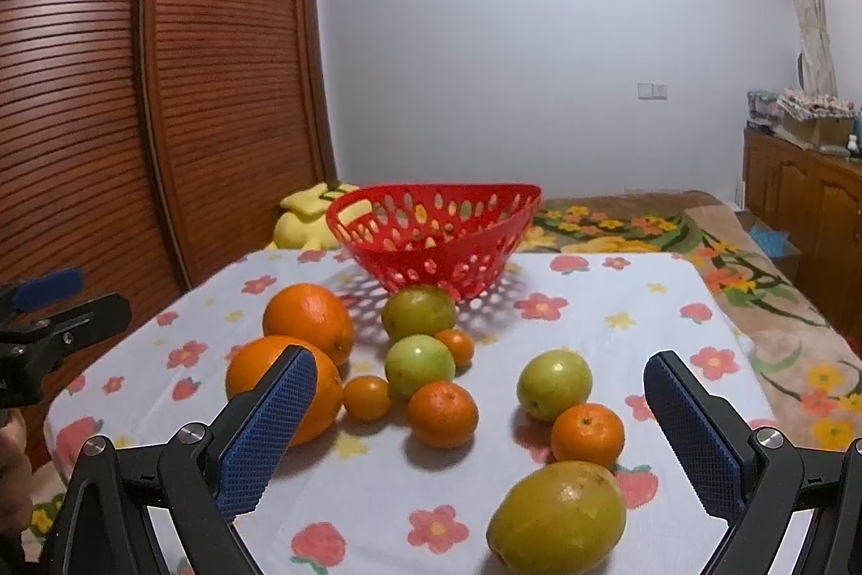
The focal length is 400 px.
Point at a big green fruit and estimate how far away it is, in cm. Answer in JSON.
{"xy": [554, 383], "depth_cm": 23.9}
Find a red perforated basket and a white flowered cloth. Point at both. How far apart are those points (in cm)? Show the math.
Red perforated basket: pixel (438, 253), depth ≈ 34.9 cm
White flowered cloth: pixel (366, 530), depth ≈ 17.8 cm
Offset in the image plane ≈ 15.6 cm
Depth offset = 34.9 - 17.8 = 17.1 cm
Total distance = √(offset in the image plane² + depth offset²) = √(15.6² + 17.1²) = 23.1 cm
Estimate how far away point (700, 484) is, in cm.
6.6
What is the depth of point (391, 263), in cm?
35.6
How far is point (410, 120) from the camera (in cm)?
228.9
